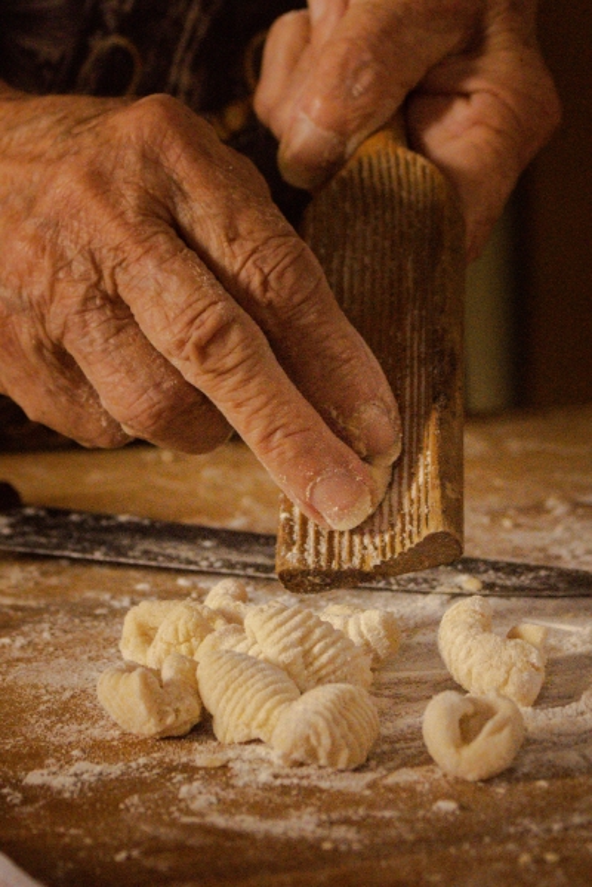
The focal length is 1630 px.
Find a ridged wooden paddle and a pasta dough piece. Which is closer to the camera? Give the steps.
Ridged wooden paddle: pixel (415, 352), depth: about 46.2 cm
Pasta dough piece: pixel (305, 646), depth: about 41.7 cm
Depths: 41.7 < 46.2
Answer: pasta dough piece
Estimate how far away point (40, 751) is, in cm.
40.5
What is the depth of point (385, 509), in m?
0.441
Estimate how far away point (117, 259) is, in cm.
44.3
